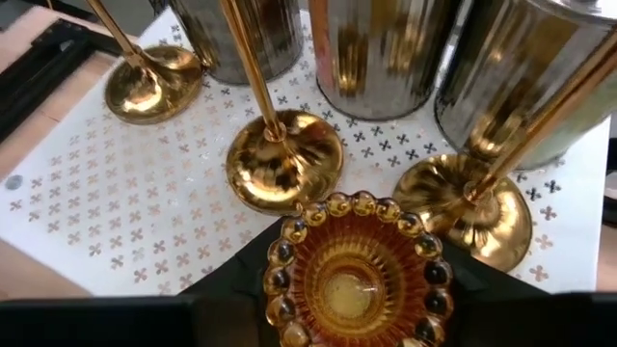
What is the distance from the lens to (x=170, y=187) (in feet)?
0.59

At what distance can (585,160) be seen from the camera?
0.16 m

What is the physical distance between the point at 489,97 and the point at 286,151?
3.83 inches

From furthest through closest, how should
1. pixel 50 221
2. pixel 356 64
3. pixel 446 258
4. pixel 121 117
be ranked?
1. pixel 121 117
2. pixel 50 221
3. pixel 356 64
4. pixel 446 258

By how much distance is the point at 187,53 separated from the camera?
0.22m

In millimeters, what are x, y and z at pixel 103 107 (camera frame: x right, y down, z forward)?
(-142, -46, 210)

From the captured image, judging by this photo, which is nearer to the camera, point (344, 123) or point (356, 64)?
point (356, 64)

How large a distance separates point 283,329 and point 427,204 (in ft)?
0.35

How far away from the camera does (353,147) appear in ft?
0.60

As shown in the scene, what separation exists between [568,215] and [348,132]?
11.9cm

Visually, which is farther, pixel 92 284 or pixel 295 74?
pixel 295 74

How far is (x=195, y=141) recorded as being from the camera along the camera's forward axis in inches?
7.59

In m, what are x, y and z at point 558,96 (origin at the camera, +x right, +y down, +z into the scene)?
(0.065, -0.020, 0.081)

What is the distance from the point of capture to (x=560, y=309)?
0.04m

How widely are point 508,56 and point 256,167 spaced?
0.12 m

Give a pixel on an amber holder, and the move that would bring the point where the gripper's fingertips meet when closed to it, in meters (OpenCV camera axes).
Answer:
[357,275], offset (0.001, 0.007, -0.029)

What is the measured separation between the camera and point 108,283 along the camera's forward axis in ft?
0.52

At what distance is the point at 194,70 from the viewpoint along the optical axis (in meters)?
0.21
